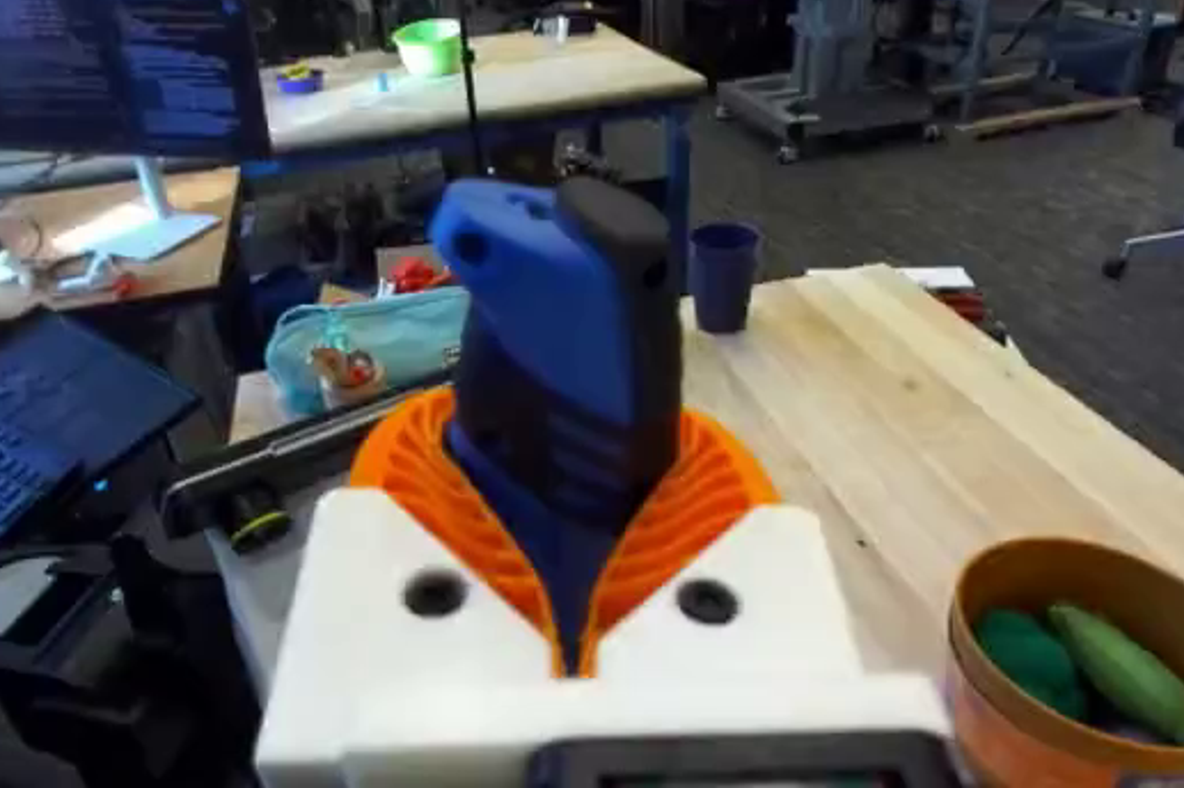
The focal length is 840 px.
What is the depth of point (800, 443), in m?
0.752
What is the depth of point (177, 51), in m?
1.139
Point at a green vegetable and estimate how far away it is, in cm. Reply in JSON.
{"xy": [1125, 672], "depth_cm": 43.5}
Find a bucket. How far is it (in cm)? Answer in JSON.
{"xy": [1033, 750], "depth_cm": 40.0}
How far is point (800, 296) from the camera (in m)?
0.987
